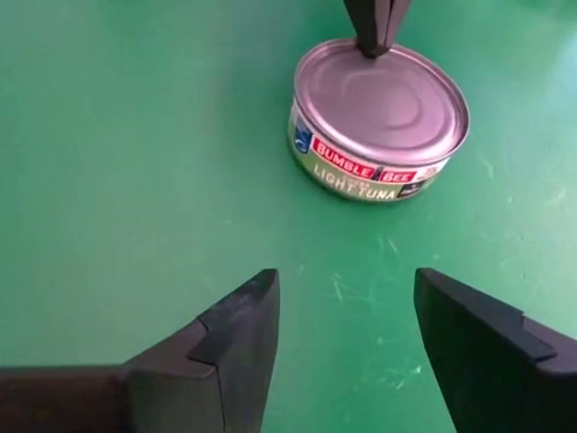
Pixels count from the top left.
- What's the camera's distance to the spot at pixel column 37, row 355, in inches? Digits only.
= 5.6
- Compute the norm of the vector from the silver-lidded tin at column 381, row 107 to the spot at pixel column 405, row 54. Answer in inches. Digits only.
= 1.9
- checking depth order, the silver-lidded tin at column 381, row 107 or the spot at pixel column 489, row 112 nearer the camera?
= silver-lidded tin at column 381, row 107
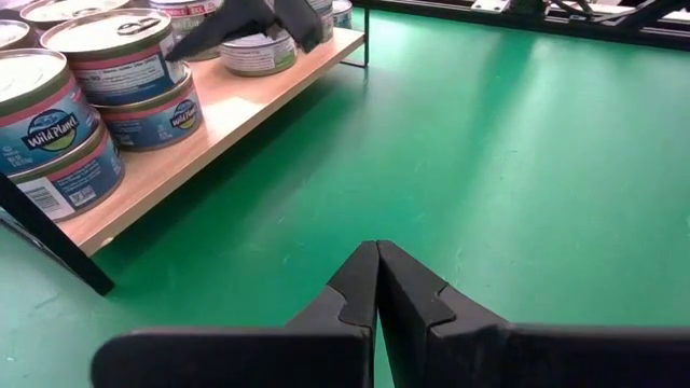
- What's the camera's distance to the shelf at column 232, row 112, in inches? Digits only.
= 12.6
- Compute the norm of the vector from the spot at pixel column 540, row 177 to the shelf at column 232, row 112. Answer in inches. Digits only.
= 11.1
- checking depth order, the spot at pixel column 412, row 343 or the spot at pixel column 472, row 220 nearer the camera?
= spot at pixel column 412, row 343
